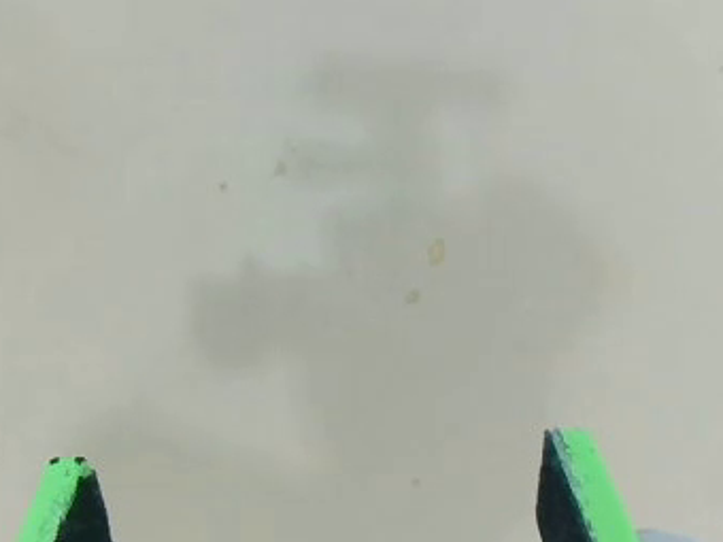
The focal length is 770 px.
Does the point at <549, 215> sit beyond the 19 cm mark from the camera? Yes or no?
yes
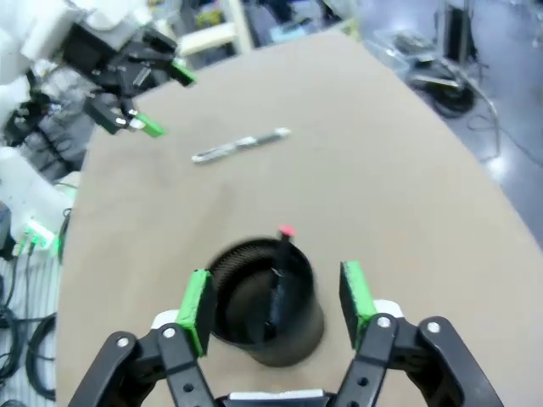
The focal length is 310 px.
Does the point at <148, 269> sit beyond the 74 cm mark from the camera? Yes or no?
no
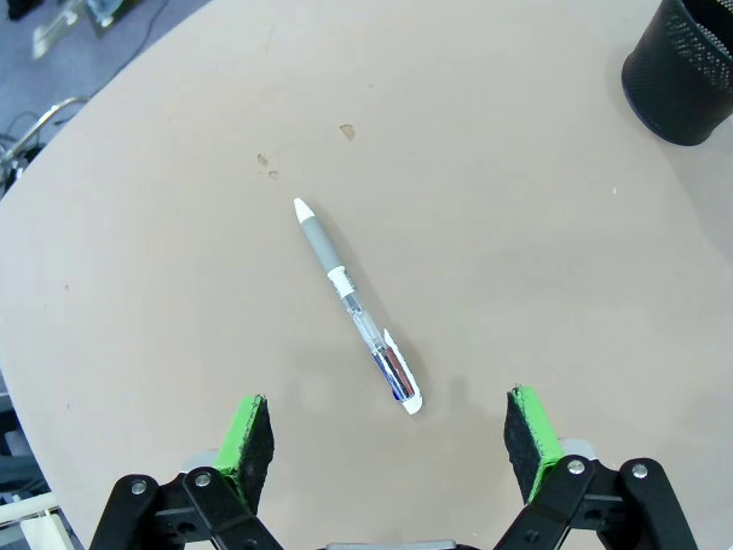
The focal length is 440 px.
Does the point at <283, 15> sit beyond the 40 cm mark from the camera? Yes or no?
no
